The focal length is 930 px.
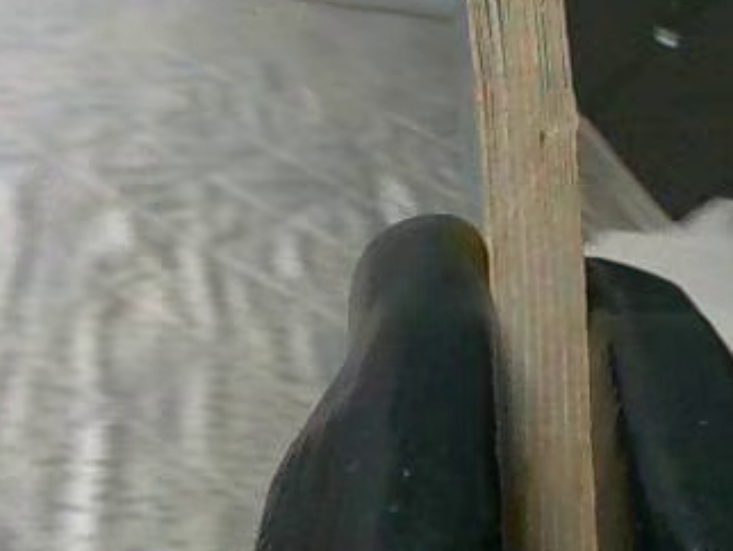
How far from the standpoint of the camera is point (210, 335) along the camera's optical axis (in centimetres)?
71.4

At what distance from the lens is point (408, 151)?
1.029 metres

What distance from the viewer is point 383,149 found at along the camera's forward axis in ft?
3.356

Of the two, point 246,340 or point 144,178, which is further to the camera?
point 144,178

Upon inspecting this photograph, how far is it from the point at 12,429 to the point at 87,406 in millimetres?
47

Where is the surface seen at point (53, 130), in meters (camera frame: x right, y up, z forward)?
(-0.298, 0.140, 0.914)

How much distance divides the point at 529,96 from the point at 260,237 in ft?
2.471

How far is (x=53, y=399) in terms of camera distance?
631mm

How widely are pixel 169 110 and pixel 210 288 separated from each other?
306mm

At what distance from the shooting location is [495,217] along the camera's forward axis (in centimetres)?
8.5

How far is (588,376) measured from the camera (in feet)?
0.249

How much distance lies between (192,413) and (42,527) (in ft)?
0.409

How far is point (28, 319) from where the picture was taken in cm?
68.9

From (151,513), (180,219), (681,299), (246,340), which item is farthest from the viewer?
(180,219)

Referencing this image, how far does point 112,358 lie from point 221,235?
0.603 ft

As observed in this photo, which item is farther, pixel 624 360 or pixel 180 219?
pixel 180 219

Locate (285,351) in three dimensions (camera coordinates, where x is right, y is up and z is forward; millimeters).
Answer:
(-60, -56, 716)

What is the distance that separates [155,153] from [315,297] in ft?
0.822

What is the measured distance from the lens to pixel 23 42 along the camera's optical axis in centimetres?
105.5

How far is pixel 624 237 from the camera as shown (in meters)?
0.727

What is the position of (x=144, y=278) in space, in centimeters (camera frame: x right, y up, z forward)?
(-17.4, -0.1, 75.6)

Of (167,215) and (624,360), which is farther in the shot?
(167,215)

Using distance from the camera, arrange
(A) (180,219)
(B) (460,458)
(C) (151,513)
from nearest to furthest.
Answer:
(B) (460,458) → (C) (151,513) → (A) (180,219)
